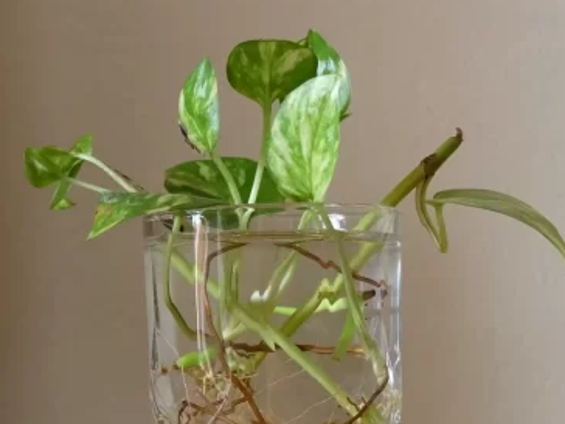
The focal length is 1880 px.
Judging by eye, the pothos plant at [284, 184] is 63.7cm from the camera.
Between the spot at pixel [128, 339] and the clear drinking glass at [275, 347], the one that lies farther from the camera is the spot at pixel [128, 339].
Measured from the camera, the spot at pixel [454, 286] is 85.2cm away.
distance from the clear drinking glass at [275, 347] to the pothos plant at [284, 184] is roughly 5.5cm
Judging by eye, the spot at pixel [73, 104] is 84.1cm from the camera.
Measured from the camera, the spot at pixel [536, 135] is 84.7cm away.
Taking depth into account, the spot at pixel [73, 104] and the spot at pixel [454, 286] are 18.9cm apart.
